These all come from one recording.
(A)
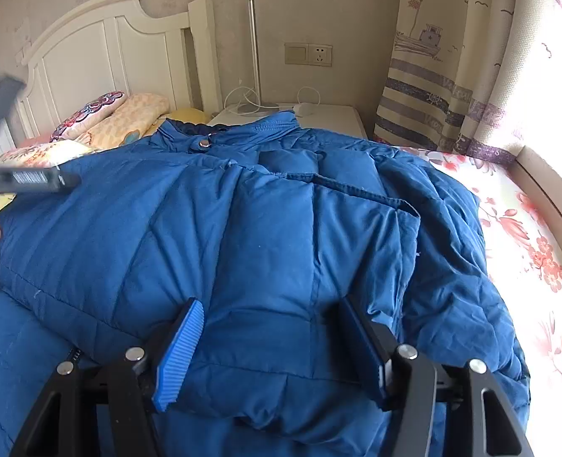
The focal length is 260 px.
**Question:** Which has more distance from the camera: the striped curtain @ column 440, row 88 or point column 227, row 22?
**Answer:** Point column 227, row 22 lies farther out.

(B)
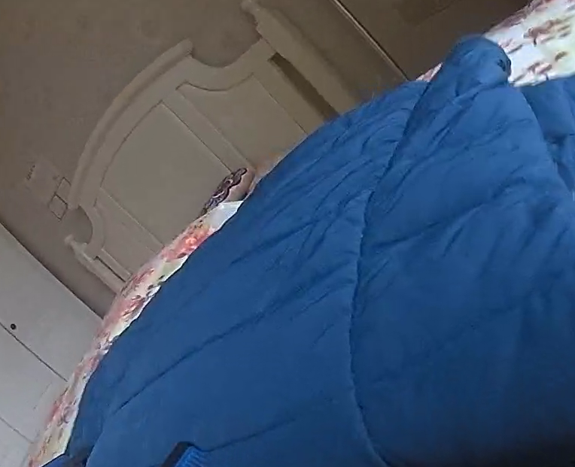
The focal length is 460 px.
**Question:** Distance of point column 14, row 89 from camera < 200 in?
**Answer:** yes

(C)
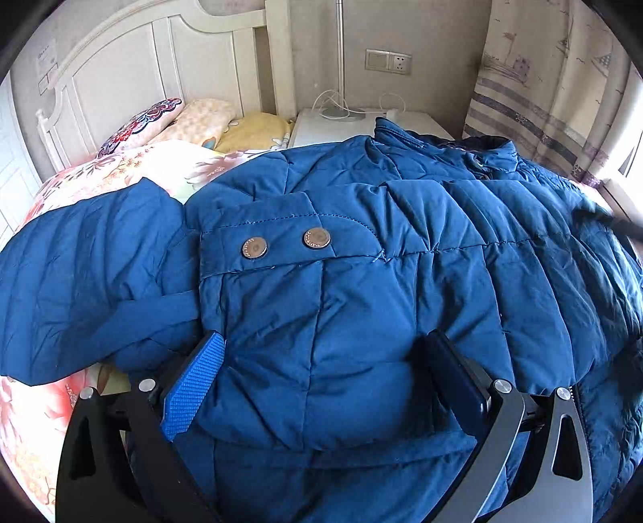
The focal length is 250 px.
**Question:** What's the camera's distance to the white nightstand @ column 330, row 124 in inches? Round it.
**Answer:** 27 in, roughly.

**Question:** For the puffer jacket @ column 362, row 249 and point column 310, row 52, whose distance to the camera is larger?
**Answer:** Point column 310, row 52 is farther.

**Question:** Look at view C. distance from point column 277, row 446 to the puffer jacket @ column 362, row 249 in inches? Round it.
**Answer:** My estimate is 4 in.

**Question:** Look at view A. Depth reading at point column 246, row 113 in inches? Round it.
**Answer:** Maybe 33 in.

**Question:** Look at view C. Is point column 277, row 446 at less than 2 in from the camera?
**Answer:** no

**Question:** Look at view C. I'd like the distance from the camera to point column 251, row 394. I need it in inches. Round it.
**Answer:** I'd say 4 in.

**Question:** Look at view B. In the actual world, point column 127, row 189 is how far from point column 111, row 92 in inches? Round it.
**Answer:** They're about 16 in apart.

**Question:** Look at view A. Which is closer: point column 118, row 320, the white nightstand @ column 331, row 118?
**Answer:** Point column 118, row 320 is the nearer one.

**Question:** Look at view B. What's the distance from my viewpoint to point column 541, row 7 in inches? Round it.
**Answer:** The depth is 19 in.

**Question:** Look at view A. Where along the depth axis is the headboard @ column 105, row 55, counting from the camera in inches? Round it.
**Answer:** Roughly 31 in from the viewpoint.

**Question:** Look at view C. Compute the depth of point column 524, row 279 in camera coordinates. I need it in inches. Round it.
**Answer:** The depth is 4 in.

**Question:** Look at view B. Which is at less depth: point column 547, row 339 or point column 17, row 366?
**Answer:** Point column 547, row 339 is nearer the lens.

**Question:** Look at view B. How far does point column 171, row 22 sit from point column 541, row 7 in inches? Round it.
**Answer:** Around 50 in, point to point.

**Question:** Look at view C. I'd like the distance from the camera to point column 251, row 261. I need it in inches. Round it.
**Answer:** Its depth is about 5 in.

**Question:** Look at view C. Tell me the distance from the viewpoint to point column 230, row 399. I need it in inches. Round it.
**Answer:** It's 4 in away.

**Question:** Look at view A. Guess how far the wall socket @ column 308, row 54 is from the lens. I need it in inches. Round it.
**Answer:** Roughly 31 in from the viewpoint.

